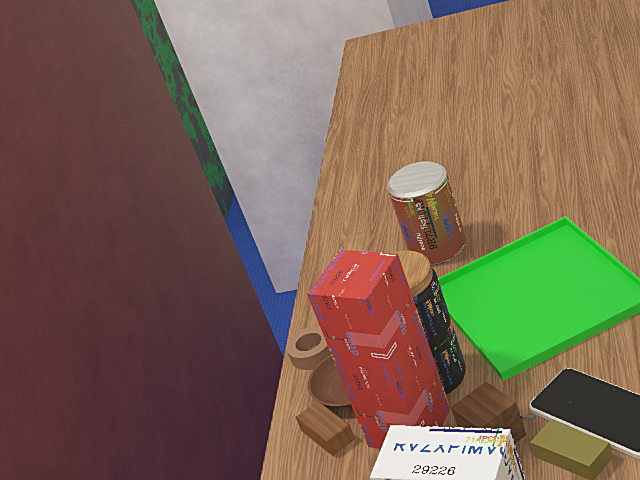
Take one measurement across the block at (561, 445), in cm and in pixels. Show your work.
Actual size ≈ 7.2 cm
Endpoints: (536, 435), (606, 464)
Size in the image = √((606 - 536)² + (464 - 435)²) = 76 px
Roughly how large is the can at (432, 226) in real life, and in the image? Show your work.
Actual size ≈ 12.7 cm
Endpoints: (411, 164), (444, 262)
Size in the image = √((444 - 411)² + (262 - 164)²) = 103 px
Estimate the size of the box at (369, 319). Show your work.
Actual size ≈ 18.6 cm
Endpoints: (344, 250), (408, 425)
Size in the image = √((408 - 344)² + (425 - 250)²) = 186 px
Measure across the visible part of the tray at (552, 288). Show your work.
Actual size ≈ 19.7 cm
Endpoints: (463, 333), (614, 257)
Size in the image = √((614 - 463)² + (333 - 257)²) = 169 px
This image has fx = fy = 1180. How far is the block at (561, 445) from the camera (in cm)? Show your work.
Distance from the camera = focal length · actual size / size in the image = 1180 · 7.2 / 76 = 111.8 cm
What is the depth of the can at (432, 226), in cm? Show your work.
Distance from the camera = focal length · actual size / size in the image = 1180 · 12.7 / 103 = 145.5 cm
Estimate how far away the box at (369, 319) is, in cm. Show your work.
Distance from the camera = focal length · actual size / size in the image = 1180 · 18.6 / 186 = 118.0 cm
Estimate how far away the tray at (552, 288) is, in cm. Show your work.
Distance from the camera = focal length · actual size / size in the image = 1180 · 19.7 / 169 = 137.6 cm
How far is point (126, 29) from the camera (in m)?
2.055
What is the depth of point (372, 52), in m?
2.009
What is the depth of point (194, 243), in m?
2.172
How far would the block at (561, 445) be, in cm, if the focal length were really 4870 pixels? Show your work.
Distance from the camera = focal length · actual size / size in the image = 4870 · 7.2 / 76 = 461.4 cm
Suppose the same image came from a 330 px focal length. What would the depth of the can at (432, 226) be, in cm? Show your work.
Distance from the camera = focal length · actual size / size in the image = 330 · 12.7 / 103 = 40.7 cm
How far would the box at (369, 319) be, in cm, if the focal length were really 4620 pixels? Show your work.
Distance from the camera = focal length · actual size / size in the image = 4620 · 18.6 / 186 = 462.0 cm
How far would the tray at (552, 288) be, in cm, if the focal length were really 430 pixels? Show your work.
Distance from the camera = focal length · actual size / size in the image = 430 · 19.7 / 169 = 50.1 cm
